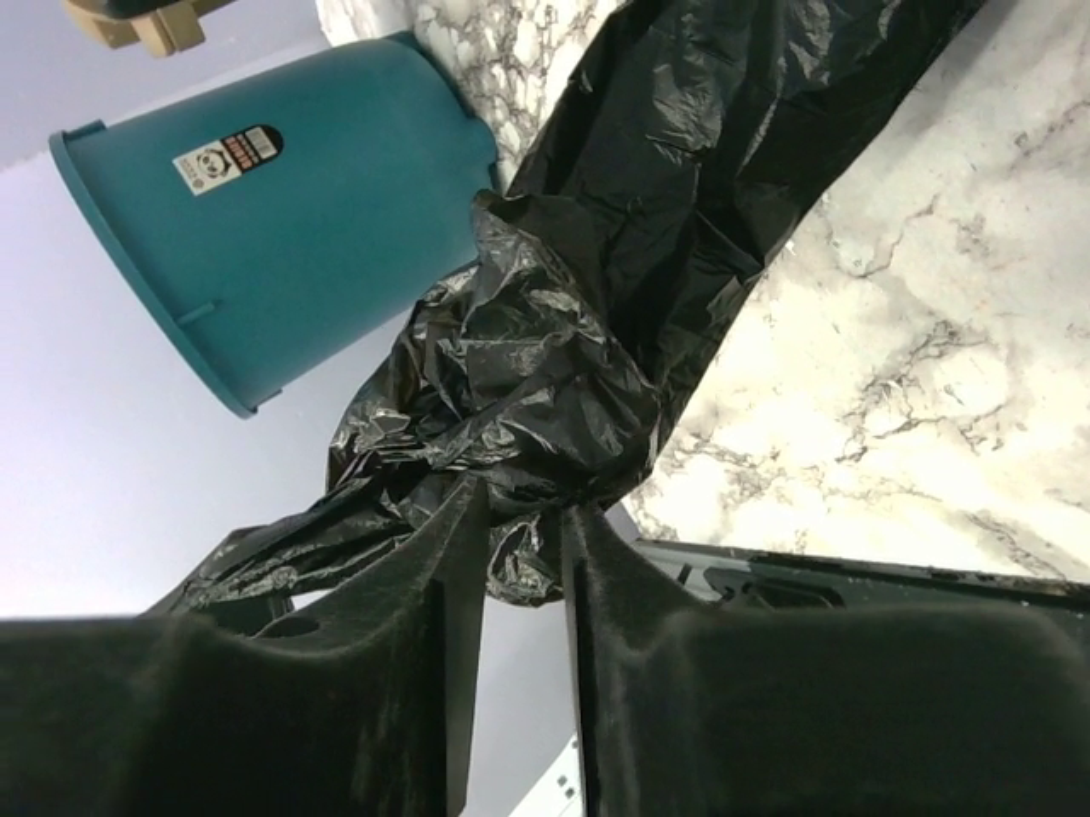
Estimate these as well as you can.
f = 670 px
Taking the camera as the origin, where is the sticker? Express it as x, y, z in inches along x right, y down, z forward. [-8.8, -6.6, 17.4]
